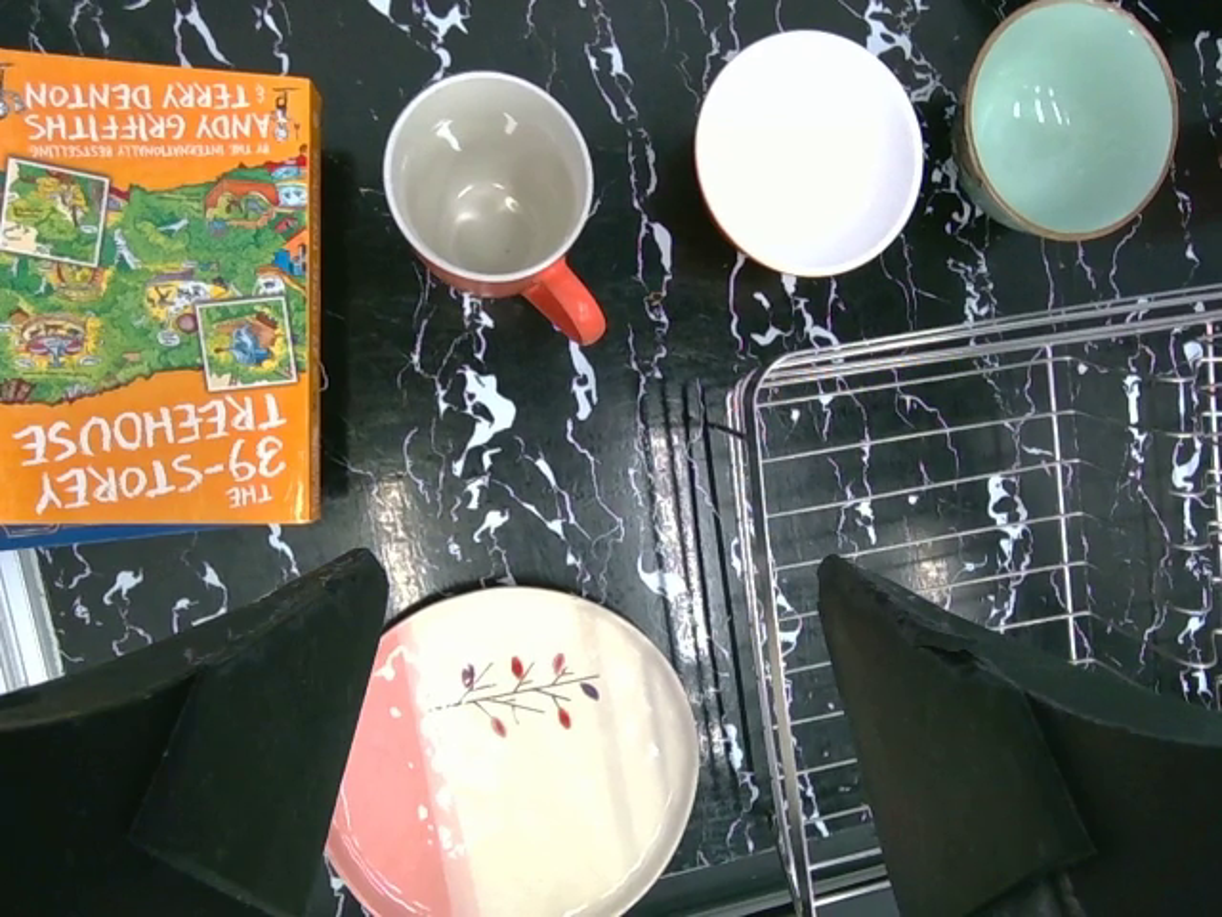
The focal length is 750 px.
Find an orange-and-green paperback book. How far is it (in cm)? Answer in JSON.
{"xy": [159, 214], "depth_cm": 31.8}
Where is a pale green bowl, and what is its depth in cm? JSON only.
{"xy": [1072, 109], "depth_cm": 40.7}
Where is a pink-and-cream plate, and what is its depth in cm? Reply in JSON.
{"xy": [524, 763], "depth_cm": 41.1}
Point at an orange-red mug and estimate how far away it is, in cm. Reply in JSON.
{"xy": [485, 167], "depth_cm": 36.3}
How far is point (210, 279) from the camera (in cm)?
32.3
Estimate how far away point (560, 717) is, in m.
0.413
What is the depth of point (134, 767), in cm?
6.9
